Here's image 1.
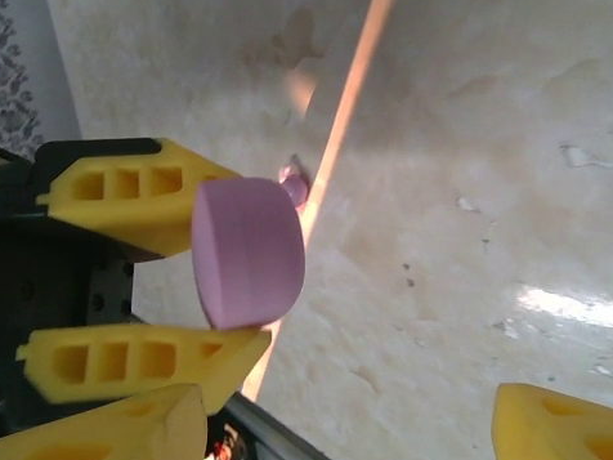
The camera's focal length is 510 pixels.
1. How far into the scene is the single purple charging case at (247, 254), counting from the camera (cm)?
12.9 centimeters.
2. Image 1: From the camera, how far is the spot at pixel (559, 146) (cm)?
16.4 centimeters, roughly.
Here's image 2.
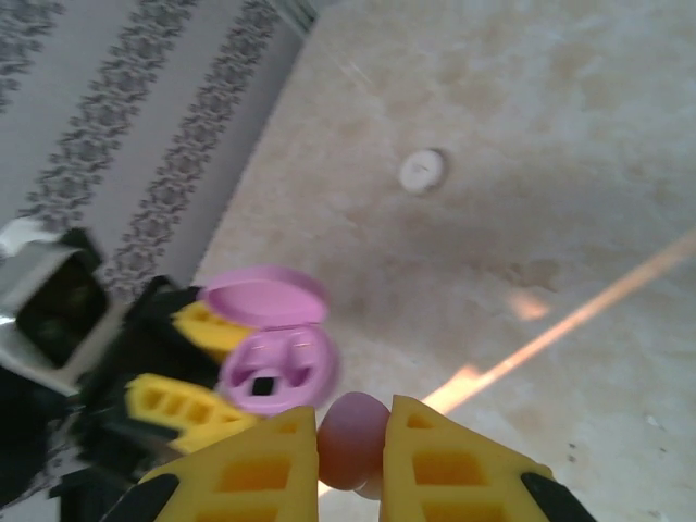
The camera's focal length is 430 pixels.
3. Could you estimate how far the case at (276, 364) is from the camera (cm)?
Maybe 18.4 centimeters.
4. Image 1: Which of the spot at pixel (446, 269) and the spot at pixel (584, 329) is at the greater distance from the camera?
The spot at pixel (446, 269) is further.
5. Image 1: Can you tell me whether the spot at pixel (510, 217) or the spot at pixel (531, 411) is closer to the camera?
The spot at pixel (531, 411) is in front.
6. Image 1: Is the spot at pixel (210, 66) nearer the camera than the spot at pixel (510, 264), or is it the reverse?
The spot at pixel (510, 264), it seems.
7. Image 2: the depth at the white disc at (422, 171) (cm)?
Its depth is about 44.3 centimeters.
